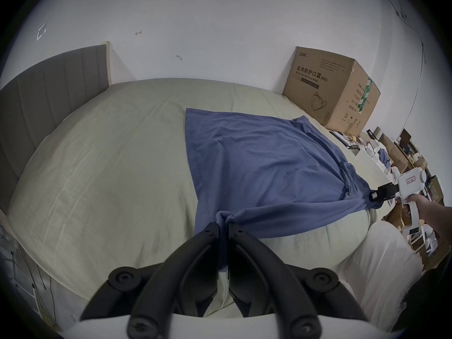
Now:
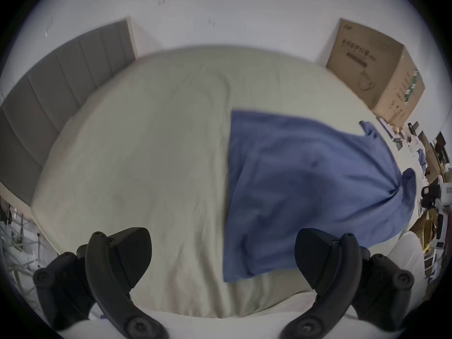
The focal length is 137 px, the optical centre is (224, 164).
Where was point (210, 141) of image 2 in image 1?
[171, 157]
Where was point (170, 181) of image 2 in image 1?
[137, 190]
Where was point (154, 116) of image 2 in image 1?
[124, 136]
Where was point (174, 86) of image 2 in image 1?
[143, 111]
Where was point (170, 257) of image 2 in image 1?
[137, 256]
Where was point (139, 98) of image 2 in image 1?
[111, 119]
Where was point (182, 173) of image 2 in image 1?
[147, 183]
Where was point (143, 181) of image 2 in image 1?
[113, 191]
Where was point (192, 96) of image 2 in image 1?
[157, 121]
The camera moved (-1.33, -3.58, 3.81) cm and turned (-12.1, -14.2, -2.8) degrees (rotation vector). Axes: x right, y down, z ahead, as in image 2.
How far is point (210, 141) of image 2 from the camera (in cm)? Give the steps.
Match in image 1: (171, 157)
Lens distortion: small
Corrected for the turn = (171, 157) rotated by (12.1, 14.2, 2.8) degrees = (207, 127)
Shift in y = 127 - 141 = -14 px
Pixels from centre = 127 - 164 = -37 px
Depth = (focal length * move down - pixels from centre * move ahead) / shift = (137 * (-3.58) - (-37) * 3.81) / (-14) = (-490.46 - (-140.97)) / (-14) = -349.49 / (-14) = 25.0 cm
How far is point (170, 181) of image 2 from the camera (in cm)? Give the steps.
Match in image 1: (137, 190)
Lens distortion: too large to triangulate
Depth: about 20.7 cm
